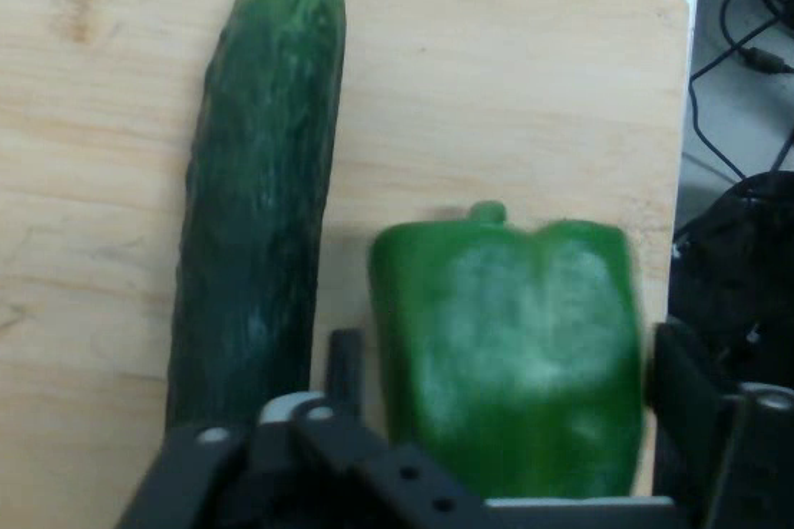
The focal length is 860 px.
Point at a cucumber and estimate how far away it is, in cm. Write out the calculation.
Pixel: (258, 194)
Endpoints: (186, 181), (327, 196)
Size in pixels = sqrt((327 - 186)^2 + (196 - 181)^2) = 142 px
Real size ≈ 4.0 cm
Distance from the camera = focal length * real size / size in pixels = 860 * 4.0 / 142 = 24.2 cm
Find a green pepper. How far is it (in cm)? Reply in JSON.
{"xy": [509, 354], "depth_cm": 18.3}
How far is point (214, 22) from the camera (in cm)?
27.7
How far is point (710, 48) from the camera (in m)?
1.095
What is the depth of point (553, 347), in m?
0.185
